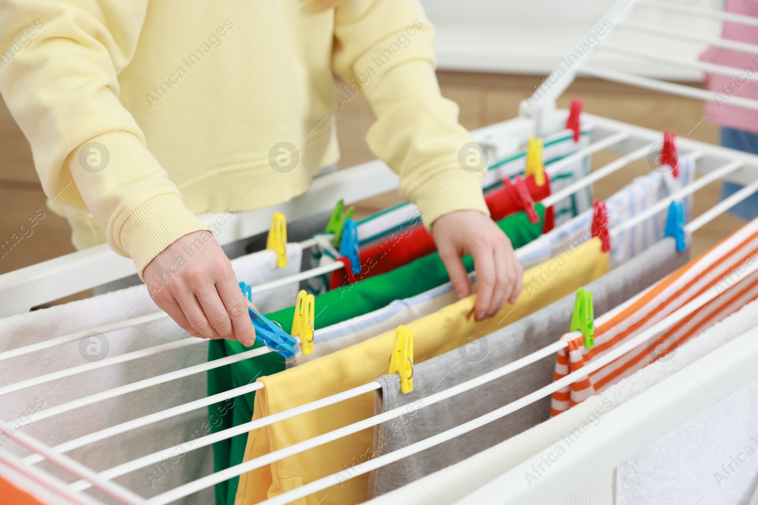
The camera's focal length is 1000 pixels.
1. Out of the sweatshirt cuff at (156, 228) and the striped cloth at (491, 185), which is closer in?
the sweatshirt cuff
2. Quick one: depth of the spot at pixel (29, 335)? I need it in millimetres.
roughly 962 mm
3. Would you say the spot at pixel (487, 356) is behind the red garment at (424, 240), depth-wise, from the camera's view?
no
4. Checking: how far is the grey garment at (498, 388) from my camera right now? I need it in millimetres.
roughly 1012 mm
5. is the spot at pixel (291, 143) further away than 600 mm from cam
yes
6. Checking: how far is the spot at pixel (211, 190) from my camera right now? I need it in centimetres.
roughly 116.2 cm
